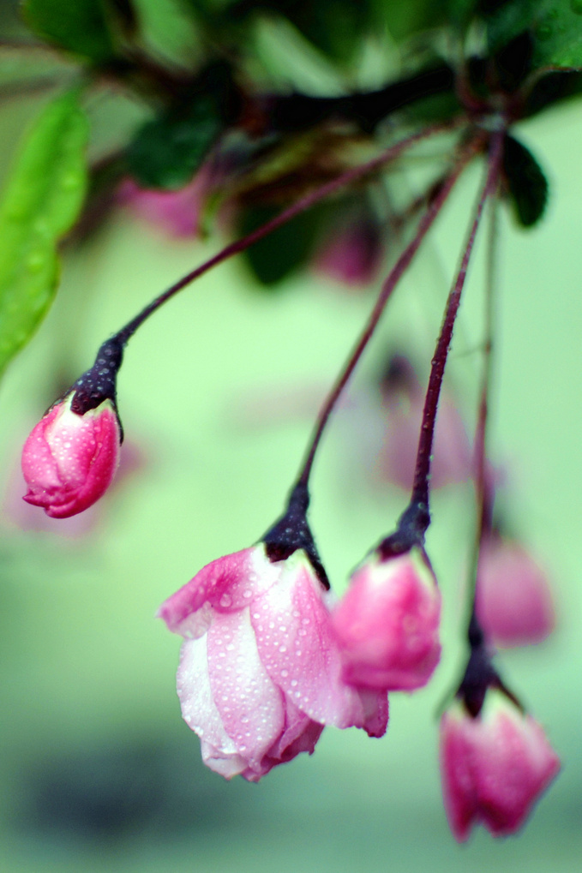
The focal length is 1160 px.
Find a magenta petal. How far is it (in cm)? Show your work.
Position in the image: (303, 645)
Edges: (279, 563), (337, 726)
Apparent span = √((337 - 279)² + (726 - 563)²) = 173 px
Actual span ≈ 1.4 cm
Distance = focal length × actual span / apparent span = 1160 × 1.4 / 173 = 9.4 cm
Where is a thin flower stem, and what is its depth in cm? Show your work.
Position in the image: (482, 427)
Edges: (471, 643), (495, 200)
Apparent span = √((495 - 471)² + (643 - 200)²) = 444 px
Actual span ≈ 4.6 cm
Distance = focal length × actual span / apparent span = 1160 × 4.6 / 444 = 12.0 cm
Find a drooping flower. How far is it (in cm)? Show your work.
Position in the image: (263, 653)
Edges: (268, 771), (292, 493)
Apparent span = √((292 - 268)² + (771 - 493)²) = 279 px
Actual span ≈ 2.3 cm
Distance = focal length × actual span / apparent span = 1160 × 2.3 / 279 = 9.6 cm
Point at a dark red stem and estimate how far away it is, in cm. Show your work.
Position in the image: (444, 343)
Edges: (423, 533), (500, 131)
Apparent span = √((500 - 423)² + (533 - 131)²) = 409 px
Actual span ≈ 3.4 cm
Distance = focal length × actual span / apparent span = 1160 × 3.4 / 409 = 9.6 cm
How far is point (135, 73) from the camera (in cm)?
13.5
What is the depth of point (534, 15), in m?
0.110
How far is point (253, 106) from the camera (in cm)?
13.7
